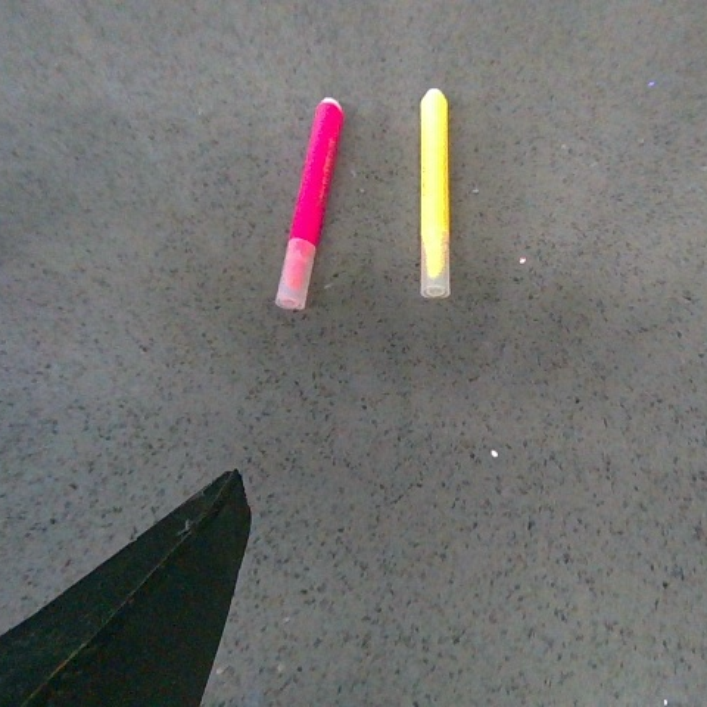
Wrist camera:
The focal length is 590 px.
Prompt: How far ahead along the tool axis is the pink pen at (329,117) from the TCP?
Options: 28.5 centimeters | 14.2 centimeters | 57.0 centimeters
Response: 28.5 centimeters

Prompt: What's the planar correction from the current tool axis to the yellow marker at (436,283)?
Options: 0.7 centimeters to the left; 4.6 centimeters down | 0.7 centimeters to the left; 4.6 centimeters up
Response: 0.7 centimeters to the left; 4.6 centimeters down

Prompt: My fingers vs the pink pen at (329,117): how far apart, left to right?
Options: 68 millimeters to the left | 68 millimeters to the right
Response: 68 millimeters to the left

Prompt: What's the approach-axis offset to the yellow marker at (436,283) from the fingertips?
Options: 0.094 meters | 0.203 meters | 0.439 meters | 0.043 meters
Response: 0.203 meters

